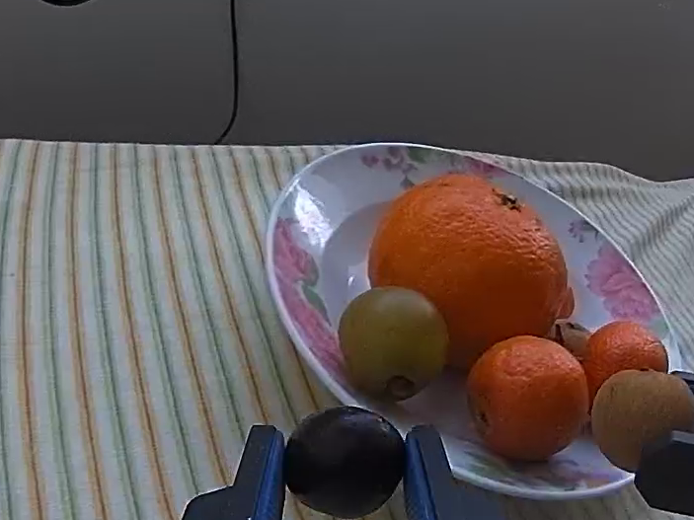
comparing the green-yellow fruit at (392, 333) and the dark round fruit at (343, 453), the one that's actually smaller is the dark round fruit.
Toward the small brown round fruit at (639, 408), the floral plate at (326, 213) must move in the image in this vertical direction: down.
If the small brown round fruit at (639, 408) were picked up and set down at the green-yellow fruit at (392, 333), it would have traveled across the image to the left.
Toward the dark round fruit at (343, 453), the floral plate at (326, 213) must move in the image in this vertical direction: down.
